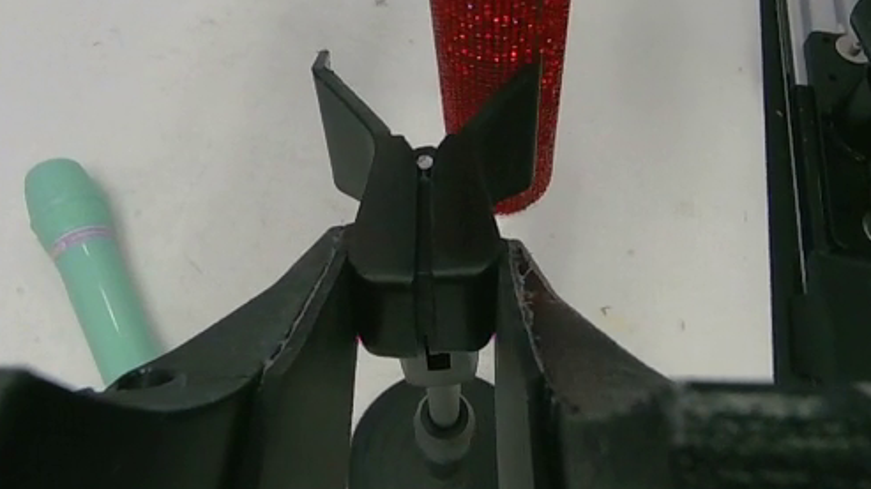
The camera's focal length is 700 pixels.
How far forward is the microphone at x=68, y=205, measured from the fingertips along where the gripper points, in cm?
17.4 cm
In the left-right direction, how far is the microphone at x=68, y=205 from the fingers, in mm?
left: 240 mm
